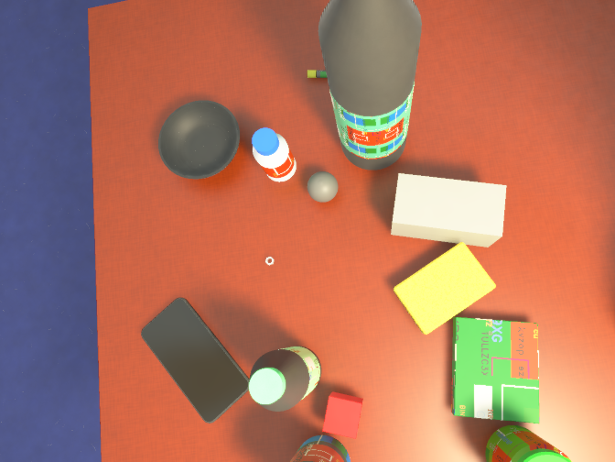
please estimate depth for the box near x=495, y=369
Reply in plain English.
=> In this image, the depth of the box near x=495, y=369 is roughly 50.1 cm.
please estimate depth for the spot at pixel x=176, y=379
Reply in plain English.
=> In this image, the depth of the spot at pixel x=176, y=379 is roughly 57.1 cm.
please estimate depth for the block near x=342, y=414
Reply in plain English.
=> In this image, the depth of the block near x=342, y=414 is roughly 50.3 cm.
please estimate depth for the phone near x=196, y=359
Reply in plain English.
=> In this image, the depth of the phone near x=196, y=359 is roughly 57.2 cm.
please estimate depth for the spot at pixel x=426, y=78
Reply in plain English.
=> In this image, the depth of the spot at pixel x=426, y=78 is roughly 61.4 cm.
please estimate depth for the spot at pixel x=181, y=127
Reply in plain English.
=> In this image, the depth of the spot at pixel x=181, y=127 is roughly 64.0 cm.
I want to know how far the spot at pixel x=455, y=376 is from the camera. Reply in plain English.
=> The spot at pixel x=455, y=376 appears at a camera distance of 50.7 cm.
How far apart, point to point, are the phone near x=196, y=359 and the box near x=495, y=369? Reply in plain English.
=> Measured in 3D, the distance from the phone near x=196, y=359 to the box near x=495, y=369 is 35.8 cm.
